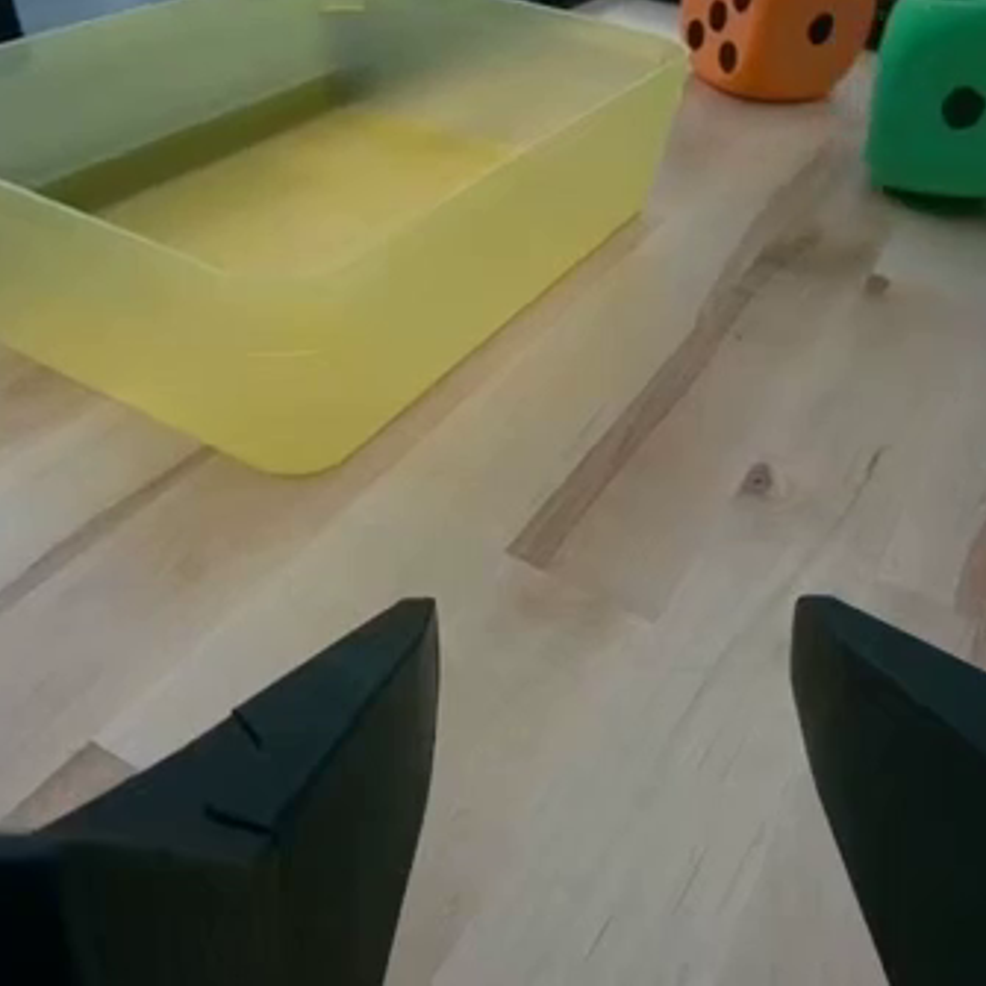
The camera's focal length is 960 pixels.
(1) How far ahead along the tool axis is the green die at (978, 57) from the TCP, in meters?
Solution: 0.334
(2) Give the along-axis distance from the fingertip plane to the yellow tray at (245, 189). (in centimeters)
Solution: 31.6
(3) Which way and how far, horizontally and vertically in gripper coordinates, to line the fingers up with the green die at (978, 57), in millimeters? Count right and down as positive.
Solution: [+173, -81]
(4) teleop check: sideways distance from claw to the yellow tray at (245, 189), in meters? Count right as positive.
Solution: -0.134
